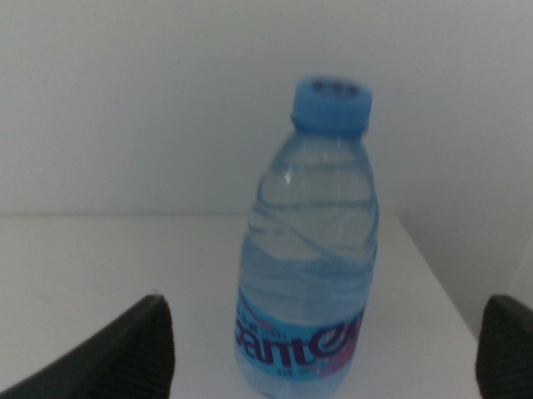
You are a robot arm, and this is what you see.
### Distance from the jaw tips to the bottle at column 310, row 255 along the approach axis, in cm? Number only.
8.0

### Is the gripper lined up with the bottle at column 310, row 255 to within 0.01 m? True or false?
false

